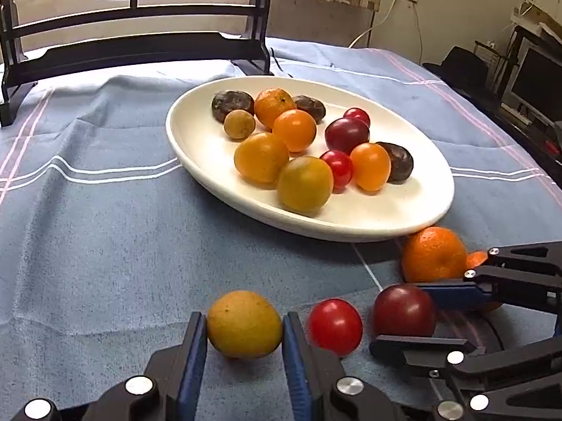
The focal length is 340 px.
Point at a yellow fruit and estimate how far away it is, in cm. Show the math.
Position in the image: (244, 325)
Edges: (207, 325), (281, 325)
Size in the image = 281 - 207 = 74 px
Physical size ≈ 2.7 cm
Distance from the camera = focal length · physical size / size in the image = 340 · 2.7 / 74 = 12.4 cm
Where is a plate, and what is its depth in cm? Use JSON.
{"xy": [423, 203], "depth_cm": 24.6}
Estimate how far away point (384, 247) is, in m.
0.23
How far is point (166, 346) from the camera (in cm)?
15.8
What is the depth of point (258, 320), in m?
0.12
